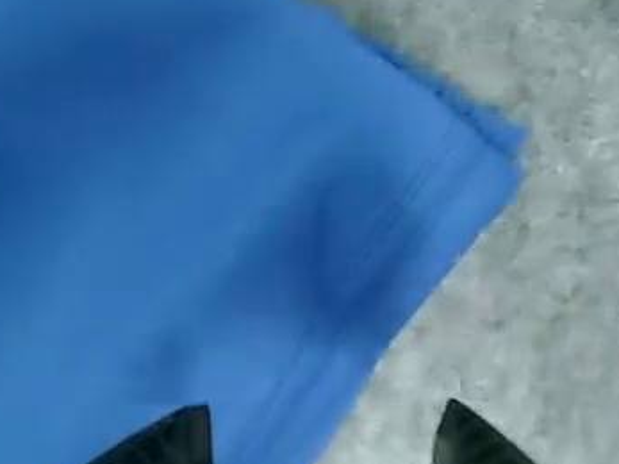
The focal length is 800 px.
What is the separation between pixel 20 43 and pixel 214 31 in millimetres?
31

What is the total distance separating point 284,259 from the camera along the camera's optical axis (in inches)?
5.47

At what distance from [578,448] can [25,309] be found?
0.110 m

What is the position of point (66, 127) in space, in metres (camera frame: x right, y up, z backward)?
(-0.040, 0.017, -0.132)

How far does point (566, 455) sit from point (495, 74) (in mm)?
76

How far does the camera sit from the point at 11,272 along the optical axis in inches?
5.50

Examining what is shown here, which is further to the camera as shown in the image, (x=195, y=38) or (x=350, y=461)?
(x=350, y=461)

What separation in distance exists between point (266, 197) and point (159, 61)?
1.09 inches

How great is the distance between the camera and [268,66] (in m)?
0.130

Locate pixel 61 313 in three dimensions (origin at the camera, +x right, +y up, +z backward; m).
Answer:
(-0.044, -0.014, -0.141)

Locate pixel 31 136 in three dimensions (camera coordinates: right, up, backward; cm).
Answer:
(-4.6, 1.6, -13.2)

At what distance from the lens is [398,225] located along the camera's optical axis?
0.143 metres

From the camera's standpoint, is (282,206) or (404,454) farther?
(404,454)

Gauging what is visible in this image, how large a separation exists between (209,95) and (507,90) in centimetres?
5.0

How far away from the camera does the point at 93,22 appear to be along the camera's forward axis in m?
0.128

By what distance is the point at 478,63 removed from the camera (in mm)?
139

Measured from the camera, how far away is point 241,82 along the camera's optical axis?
131 millimetres

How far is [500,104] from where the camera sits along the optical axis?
0.141 m

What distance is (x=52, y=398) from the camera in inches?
5.81
